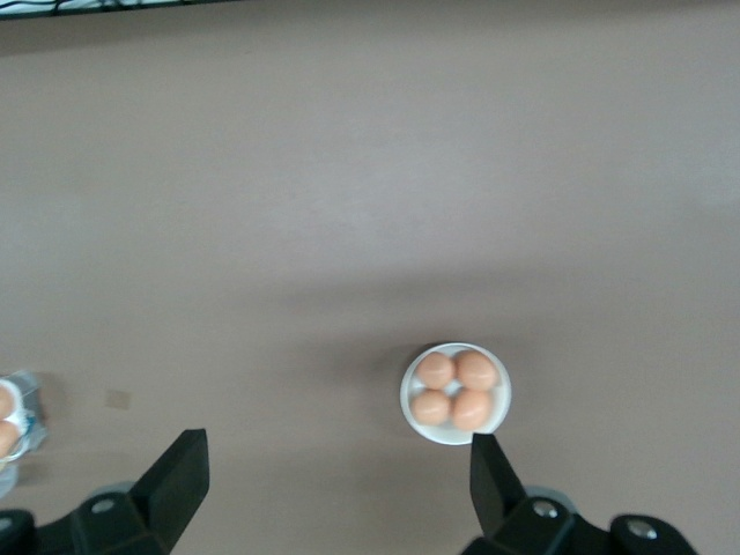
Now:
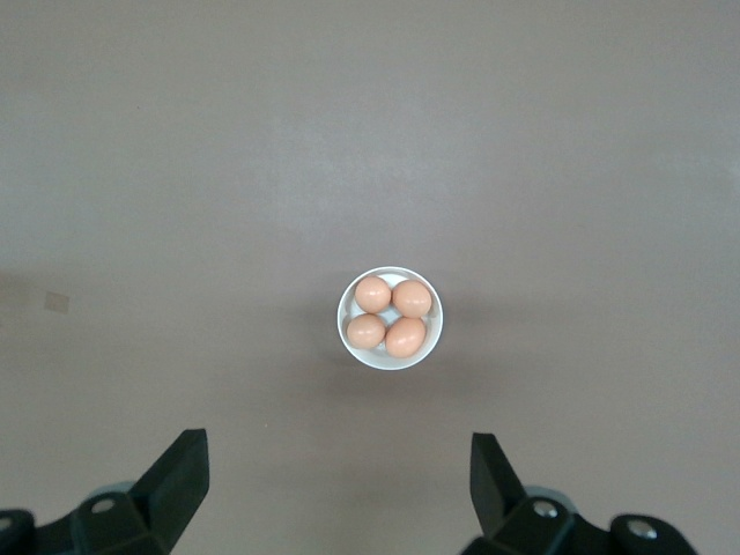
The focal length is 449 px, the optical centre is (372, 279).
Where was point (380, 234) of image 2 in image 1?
[435, 305]
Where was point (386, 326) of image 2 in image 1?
[451, 398]
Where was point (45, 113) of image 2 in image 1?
[93, 217]
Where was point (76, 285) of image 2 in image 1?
[135, 381]
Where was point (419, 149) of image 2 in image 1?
[467, 218]
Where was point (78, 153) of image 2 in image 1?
[127, 252]
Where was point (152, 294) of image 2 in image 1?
[210, 384]
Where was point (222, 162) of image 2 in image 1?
[271, 248]
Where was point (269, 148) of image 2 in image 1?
[317, 231]
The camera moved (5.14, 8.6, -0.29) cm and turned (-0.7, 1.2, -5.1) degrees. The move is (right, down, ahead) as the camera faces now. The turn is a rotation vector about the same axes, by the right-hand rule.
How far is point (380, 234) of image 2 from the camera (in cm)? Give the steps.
Match in image 1: (435, 305)
Lens distortion: small
Corrected for the turn = (435, 305) rotated by (0.7, -1.2, 5.1) degrees = (423, 305)
Disparity in y = 305 - 234 = 71 px
Pixels from centre = 305 - 279 = 26 px
Depth = (focal length × move down - pixels from centre × move ahead) / disparity = (449 × 8.6 - 26 × (-0.29)) / 71 = (3861.4 - (-7.54)) / 71 = 3868.94 / 71 = 54.5 cm
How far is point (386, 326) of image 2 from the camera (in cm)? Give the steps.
Match in image 1: (451, 398)
Lens distortion: small
Corrected for the turn = (451, 398) rotated by (0.7, -1.2, 5.1) degrees = (431, 398)
Disparity in y = 398 - 326 = 72 px
Pixels from centre = 398 - 279 = 119 px
Depth = (focal length × move down - pixels from centre × move ahead) / disparity = (449 × 8.6 - 119 × (-0.29)) / 72 = (3861.4 - (-34.51)) / 72 = 3895.91 / 72 = 54.1 cm
